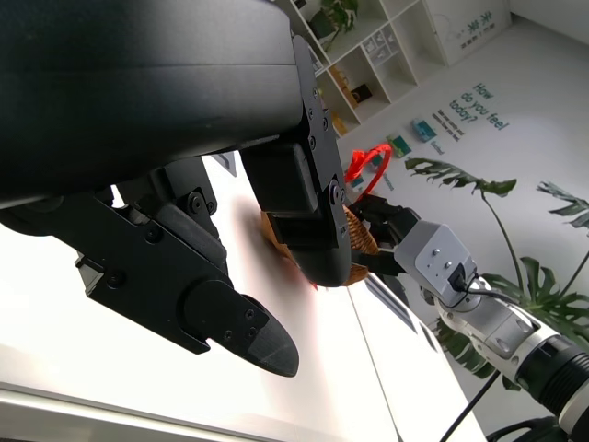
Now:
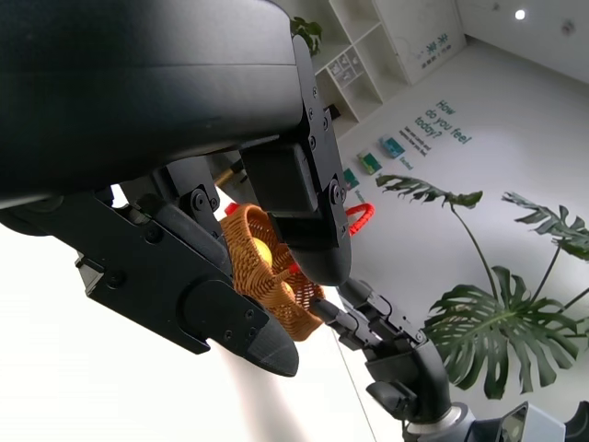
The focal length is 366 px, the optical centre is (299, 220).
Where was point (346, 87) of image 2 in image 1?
[380, 65]
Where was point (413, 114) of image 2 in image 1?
[448, 97]
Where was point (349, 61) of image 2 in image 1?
[384, 38]
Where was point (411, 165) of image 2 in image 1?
[443, 150]
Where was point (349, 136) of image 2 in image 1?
[379, 117]
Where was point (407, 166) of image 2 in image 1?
[438, 150]
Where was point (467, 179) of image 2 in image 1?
[500, 165]
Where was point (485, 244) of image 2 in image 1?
[515, 234]
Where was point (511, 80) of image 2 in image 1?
[557, 63]
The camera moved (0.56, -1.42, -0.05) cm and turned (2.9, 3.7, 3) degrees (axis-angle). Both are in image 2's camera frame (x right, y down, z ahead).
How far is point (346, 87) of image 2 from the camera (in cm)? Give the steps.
In image 1: (380, 65)
Lens distortion: small
Without the rotation = (380, 65) rotated by (-2.9, -3.7, -3) degrees = (347, 85)
Parallax in y = 85 - 87 = -2 px, too small to triangulate
Depth ~ 348.3 cm
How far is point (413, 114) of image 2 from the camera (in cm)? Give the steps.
In image 1: (448, 97)
Lens distortion: small
Without the rotation = (448, 97) rotated by (-2.9, -3.7, -3) degrees = (413, 113)
Parallax in y = 113 - 114 = -1 px, too small to triangulate
Depth ~ 329.2 cm
